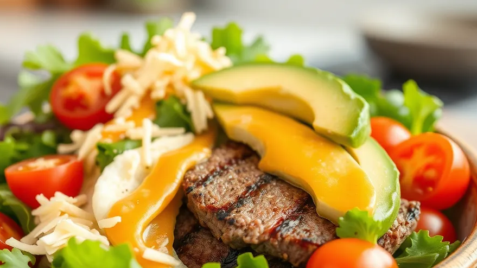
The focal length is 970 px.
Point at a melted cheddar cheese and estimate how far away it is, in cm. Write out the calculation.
Location: (157, 204)
Endpoints: (133, 251), (211, 128)
Size in pixels = sqrt((211 - 133)^2 + (251 - 128)^2) = 146 px
True size: about 5.4 cm
Depth = focal length * true size / size in pixels = 970 * 5.4 / 146 = 35.9 cm
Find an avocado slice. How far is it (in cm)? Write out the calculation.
Location: (294, 96)
Endpoints: (198, 78), (369, 119)
Size in pixels = sqrt((369 - 198)^2 + (119 - 78)^2) = 176 px
True size: about 7.0 cm
Depth = focal length * true size / size in pixels = 970 * 7.0 / 176 = 38.6 cm
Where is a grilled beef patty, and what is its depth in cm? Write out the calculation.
Location: (266, 209)
Endpoints: (183, 183), (398, 246)
Size in pixels = sqrt((398 - 183)^2 + (246 - 183)^2) = 224 px
True size: about 8.2 cm
Depth = focal length * true size / size in pixels = 970 * 8.2 / 224 = 35.5 cm
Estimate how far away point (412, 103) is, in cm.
45.5
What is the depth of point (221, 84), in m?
0.408
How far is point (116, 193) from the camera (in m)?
0.370
